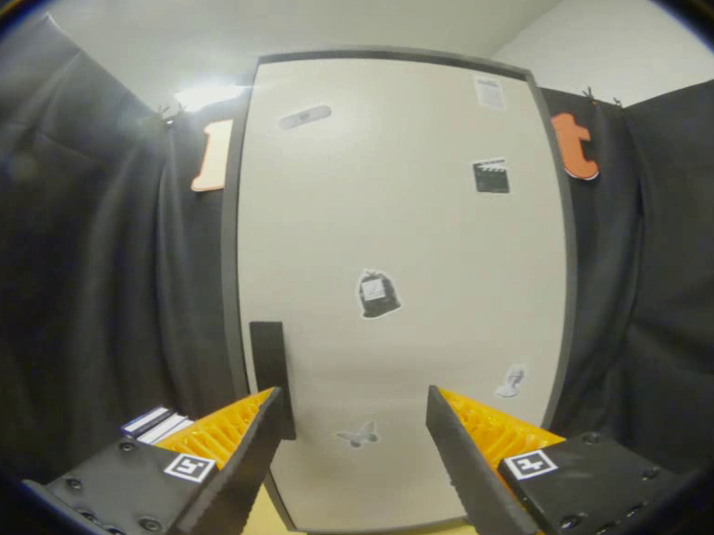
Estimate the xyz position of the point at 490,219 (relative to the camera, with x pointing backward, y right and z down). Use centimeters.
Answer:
(-27.6, 13.2, -5.5)

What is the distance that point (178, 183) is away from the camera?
0.832 m

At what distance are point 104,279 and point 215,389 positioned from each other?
509mm

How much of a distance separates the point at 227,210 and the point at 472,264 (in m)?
0.244

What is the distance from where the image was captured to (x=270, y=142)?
0.275 m

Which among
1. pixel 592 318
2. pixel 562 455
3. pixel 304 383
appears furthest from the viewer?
pixel 592 318

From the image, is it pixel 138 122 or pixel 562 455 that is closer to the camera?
pixel 562 455

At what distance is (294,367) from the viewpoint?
0.269 m

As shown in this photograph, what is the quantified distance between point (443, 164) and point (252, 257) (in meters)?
0.213

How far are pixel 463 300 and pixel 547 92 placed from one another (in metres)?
0.931

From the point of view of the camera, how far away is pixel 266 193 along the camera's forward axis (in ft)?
0.898

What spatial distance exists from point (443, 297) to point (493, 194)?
0.130 metres

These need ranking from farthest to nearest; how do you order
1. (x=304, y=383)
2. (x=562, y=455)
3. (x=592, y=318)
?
(x=592, y=318) → (x=304, y=383) → (x=562, y=455)

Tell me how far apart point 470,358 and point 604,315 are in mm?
709

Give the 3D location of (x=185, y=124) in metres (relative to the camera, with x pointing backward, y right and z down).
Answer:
(-0.868, -0.636, -0.607)

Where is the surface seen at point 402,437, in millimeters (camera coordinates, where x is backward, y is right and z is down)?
(-271, 47, 207)

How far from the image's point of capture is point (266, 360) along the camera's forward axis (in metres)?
0.254

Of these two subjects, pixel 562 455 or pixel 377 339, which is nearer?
pixel 562 455

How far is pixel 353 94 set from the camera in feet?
0.910

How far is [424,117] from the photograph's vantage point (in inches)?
10.94

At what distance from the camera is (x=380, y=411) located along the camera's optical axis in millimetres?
271

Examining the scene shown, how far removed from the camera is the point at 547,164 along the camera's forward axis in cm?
28.0

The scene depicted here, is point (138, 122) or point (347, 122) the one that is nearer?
point (347, 122)
